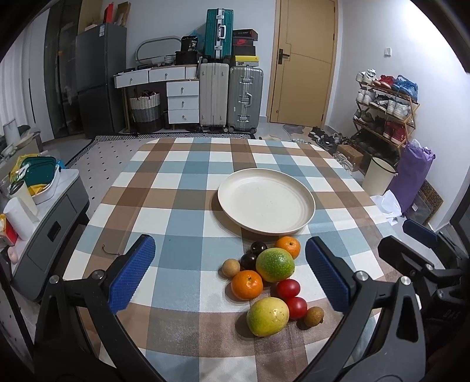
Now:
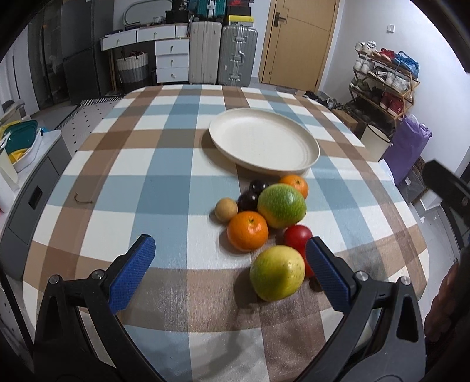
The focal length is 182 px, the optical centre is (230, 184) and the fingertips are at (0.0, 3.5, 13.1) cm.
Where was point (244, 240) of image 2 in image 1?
[243, 293]
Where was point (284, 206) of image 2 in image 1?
[275, 267]
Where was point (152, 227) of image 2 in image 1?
[172, 279]
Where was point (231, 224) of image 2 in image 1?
[234, 280]
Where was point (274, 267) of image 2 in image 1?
[263, 314]
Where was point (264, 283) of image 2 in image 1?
[256, 324]
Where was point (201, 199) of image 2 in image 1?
[211, 258]
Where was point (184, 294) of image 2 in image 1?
[197, 330]
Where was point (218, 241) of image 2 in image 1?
[224, 292]
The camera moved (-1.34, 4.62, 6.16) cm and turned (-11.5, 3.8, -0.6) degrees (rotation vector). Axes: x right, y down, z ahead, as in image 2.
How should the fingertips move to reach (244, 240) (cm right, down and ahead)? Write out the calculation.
Match in image 1: (243, 293)
Lens distortion: too large to triangulate
Depth by eye ≈ 19.1 cm
Right of the camera ≈ 1.5 cm
Down from the camera ≈ 6.1 cm
Offset = (right, down, depth) - fingertips = (1.5, 6.1, 19.1) - (0.0, 3.5, 13.1) = (1.5, 2.6, 6.0) cm
Between the fingers? no
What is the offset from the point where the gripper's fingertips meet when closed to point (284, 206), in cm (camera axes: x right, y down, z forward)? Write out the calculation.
Match in image 1: (275, 267)
Lens distortion: too large to triangulate
Depth by eye ≈ 20.0 cm
Right of the camera ≈ 6.2 cm
Down from the camera ≈ 2.6 cm
Offset = (right, down, depth) - fingertips = (6.2, 2.6, 20.0) - (0.0, 3.5, 13.1) = (6.2, -0.9, 6.9) cm
Between the fingers? no
